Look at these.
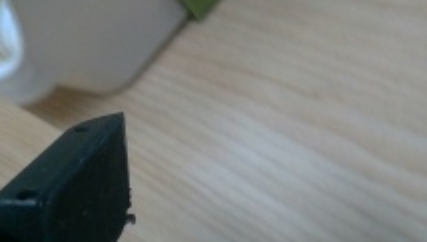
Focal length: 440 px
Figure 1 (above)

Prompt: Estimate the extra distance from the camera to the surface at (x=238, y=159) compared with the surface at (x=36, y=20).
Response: I'd say 35 millimetres.

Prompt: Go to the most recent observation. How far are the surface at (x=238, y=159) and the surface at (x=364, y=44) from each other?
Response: Close to 96 millimetres.

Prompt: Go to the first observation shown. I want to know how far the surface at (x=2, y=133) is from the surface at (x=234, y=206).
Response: ~125 millimetres

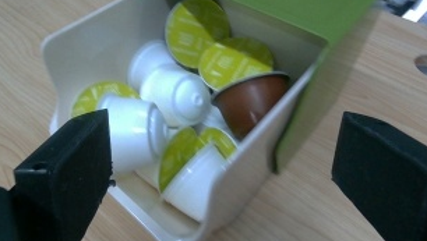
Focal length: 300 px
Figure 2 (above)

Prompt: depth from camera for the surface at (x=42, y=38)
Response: Estimated at 359 millimetres.

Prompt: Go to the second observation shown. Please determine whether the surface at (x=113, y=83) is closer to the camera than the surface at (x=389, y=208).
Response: no

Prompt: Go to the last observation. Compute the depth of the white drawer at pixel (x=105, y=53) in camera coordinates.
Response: 213 millimetres from the camera.

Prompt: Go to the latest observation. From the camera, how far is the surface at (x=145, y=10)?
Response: The surface at (x=145, y=10) sits about 222 millimetres away.

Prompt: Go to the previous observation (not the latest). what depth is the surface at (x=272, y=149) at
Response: About 197 millimetres from the camera.

